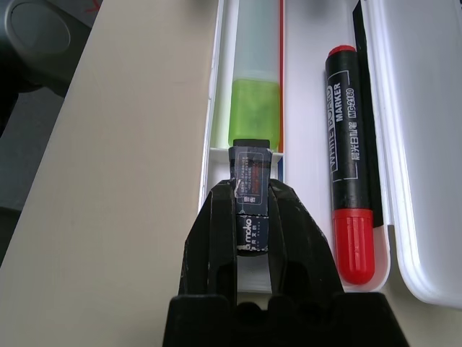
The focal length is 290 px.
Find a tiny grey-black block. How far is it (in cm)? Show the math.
Location: (250, 210)
Opposite edges: (250, 139), (250, 253)
Size in the image = 253 − 139 = 114 px
Physical size ≈ 4.2 cm
Distance from the camera = focal length × physical size / size in the image = 290 × 4.2 / 114 = 10.7 cm
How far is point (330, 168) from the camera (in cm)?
14.3
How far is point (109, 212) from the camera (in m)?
0.137
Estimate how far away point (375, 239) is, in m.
0.130
